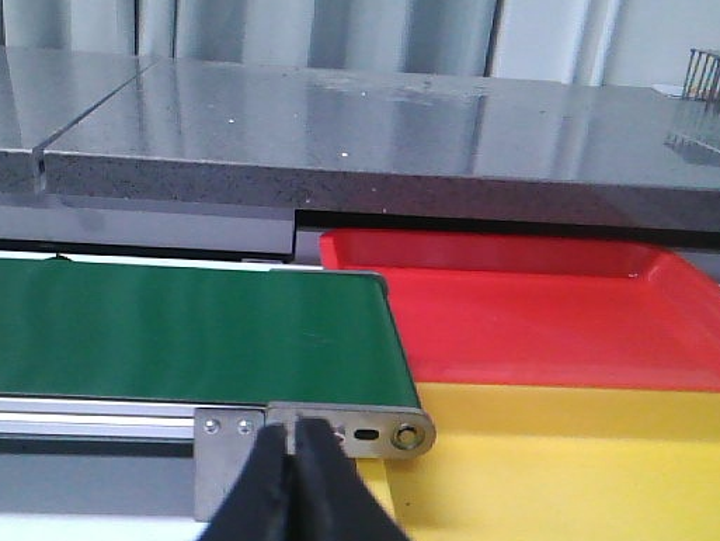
How far left or right should I steer the arm to line up with the yellow tray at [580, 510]?
A. 5.9 in to the left B. 5.9 in to the right
B. 5.9 in to the right

Compute the distance along the gripper's forward axis from the finger tips to the yellow tray.
A. 15.7 in B. 8.0 in
B. 8.0 in

